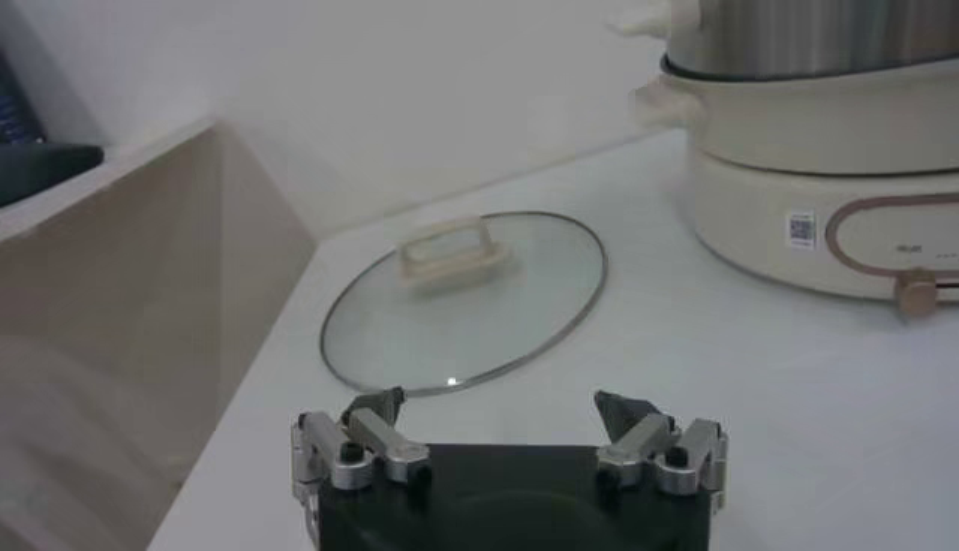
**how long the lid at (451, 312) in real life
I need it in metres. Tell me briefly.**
Approximately 0.272 m.

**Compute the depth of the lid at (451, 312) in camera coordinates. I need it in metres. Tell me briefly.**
0.441 m.

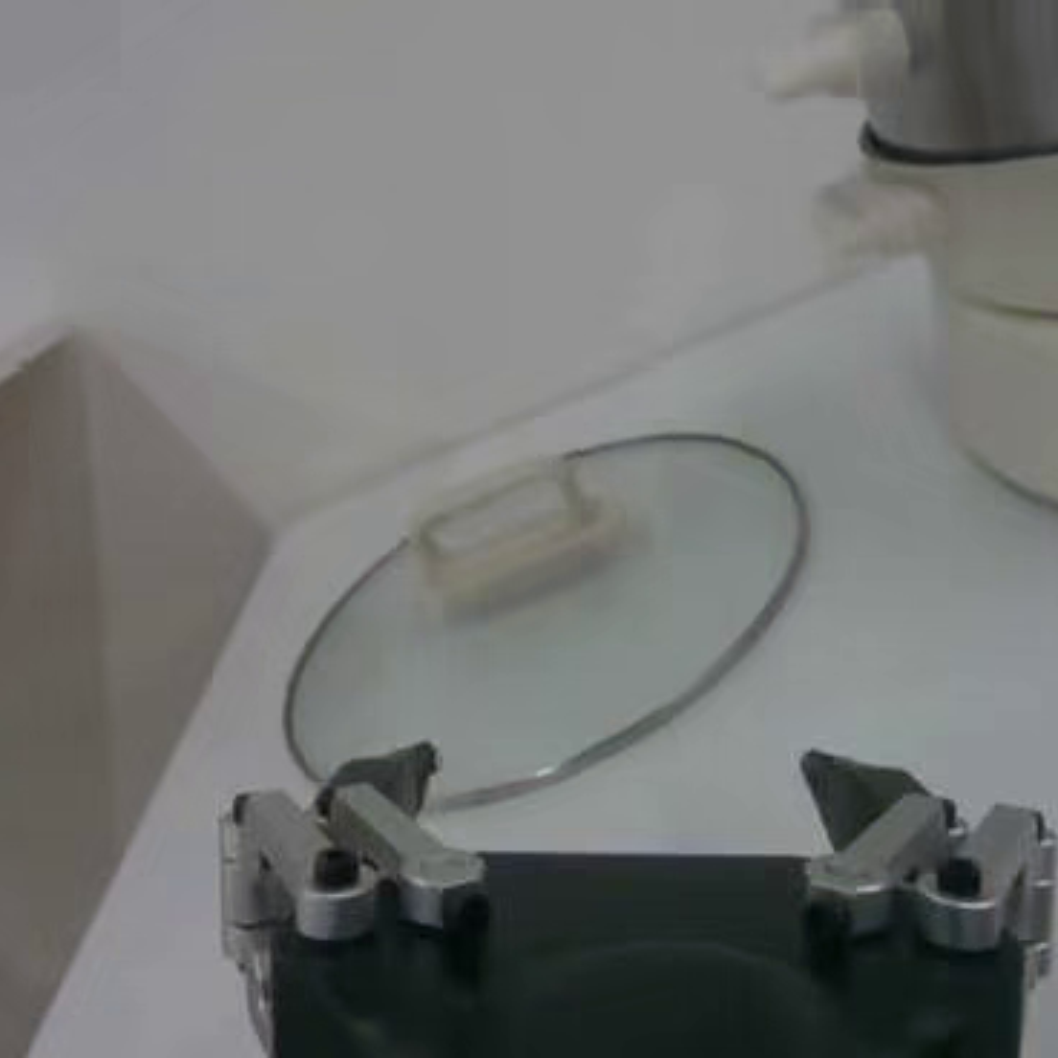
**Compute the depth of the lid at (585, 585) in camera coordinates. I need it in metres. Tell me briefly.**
0.470 m.

